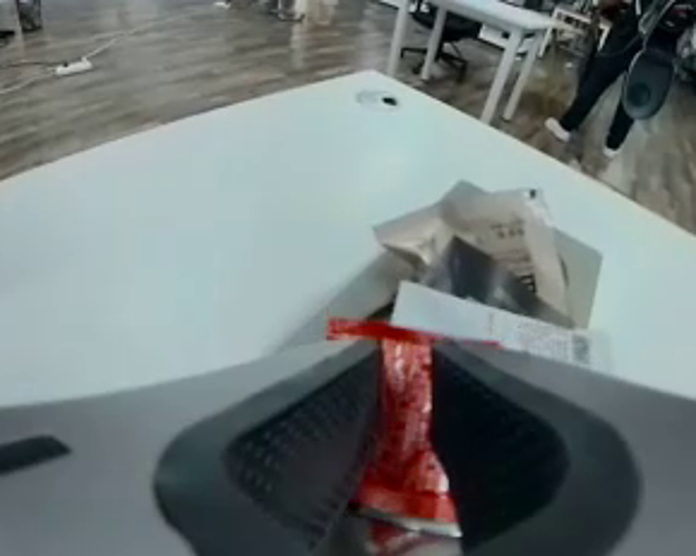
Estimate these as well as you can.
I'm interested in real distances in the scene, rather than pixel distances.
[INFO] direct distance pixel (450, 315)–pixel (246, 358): 13.4 cm
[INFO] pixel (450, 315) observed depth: 13.9 cm
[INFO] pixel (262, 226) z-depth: 29.0 cm
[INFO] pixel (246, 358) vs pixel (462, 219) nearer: Pixel (462, 219)
